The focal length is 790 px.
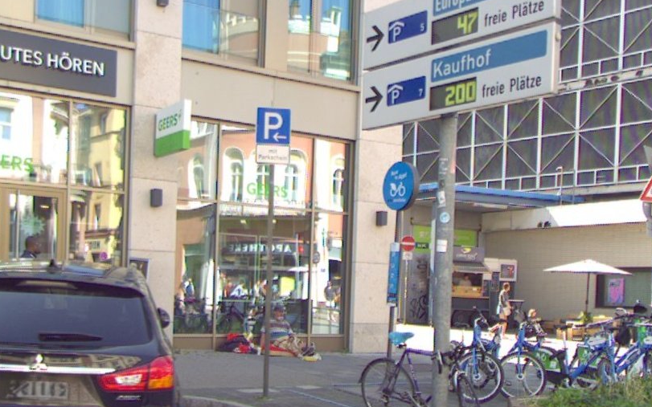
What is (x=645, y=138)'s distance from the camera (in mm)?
32089

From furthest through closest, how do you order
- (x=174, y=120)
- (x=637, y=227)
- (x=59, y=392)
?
(x=637, y=227)
(x=174, y=120)
(x=59, y=392)

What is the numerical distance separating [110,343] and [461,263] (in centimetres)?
2604

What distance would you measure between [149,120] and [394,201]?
5.12 m

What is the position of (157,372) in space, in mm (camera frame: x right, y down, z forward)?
(-1023, 977, 4632)

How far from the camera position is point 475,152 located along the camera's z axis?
37.1 m

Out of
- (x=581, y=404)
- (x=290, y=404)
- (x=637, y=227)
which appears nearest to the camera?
(x=581, y=404)

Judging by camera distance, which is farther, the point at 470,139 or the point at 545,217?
the point at 470,139

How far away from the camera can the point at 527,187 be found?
3222 cm

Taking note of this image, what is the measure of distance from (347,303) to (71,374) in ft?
38.6

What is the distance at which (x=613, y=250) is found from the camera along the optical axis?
29.5 metres

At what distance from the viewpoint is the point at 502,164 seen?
119 ft

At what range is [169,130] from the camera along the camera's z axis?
1293cm

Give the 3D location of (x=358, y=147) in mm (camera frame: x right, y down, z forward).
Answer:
(621, -1049, 16177)

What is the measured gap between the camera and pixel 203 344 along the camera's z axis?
45.5 ft

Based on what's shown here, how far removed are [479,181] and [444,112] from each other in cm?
2967

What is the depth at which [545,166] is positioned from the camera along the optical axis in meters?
34.6

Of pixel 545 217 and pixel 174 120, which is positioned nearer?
pixel 174 120

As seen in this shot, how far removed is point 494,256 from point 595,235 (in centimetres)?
359

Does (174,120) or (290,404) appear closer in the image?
(290,404)

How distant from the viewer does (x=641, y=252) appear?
93.8 feet

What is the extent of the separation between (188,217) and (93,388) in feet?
141

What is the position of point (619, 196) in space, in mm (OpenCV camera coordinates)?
(10157, -145, 29089)
